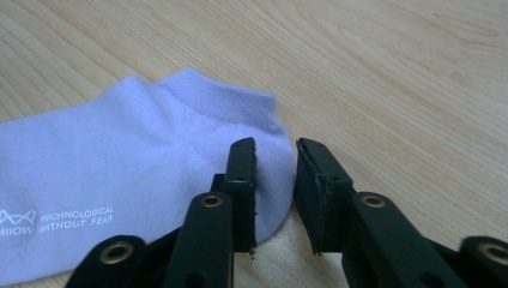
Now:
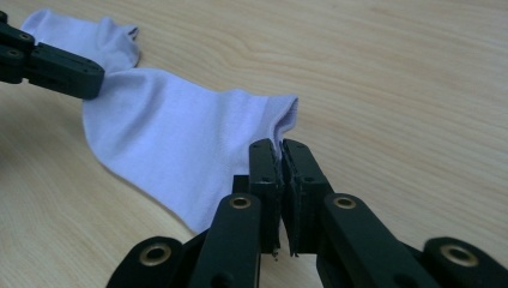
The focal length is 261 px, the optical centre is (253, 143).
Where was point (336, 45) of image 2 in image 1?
out of view
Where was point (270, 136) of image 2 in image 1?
moved
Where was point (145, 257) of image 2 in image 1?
on the gripper
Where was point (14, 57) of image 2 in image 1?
moved
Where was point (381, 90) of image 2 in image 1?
out of view
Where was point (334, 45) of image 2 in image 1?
out of view
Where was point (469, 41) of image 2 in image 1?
out of view
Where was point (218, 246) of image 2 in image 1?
on the gripper
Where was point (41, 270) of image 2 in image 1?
out of view
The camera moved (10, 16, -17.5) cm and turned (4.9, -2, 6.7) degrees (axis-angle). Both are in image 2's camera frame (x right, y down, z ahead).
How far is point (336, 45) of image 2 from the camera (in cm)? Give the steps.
In image 1: out of view, so can't triangulate
Depth ~ 22.9 cm
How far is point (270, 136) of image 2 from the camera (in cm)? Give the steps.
In image 1: it moved, so can't triangulate
Depth ~ 13.7 cm
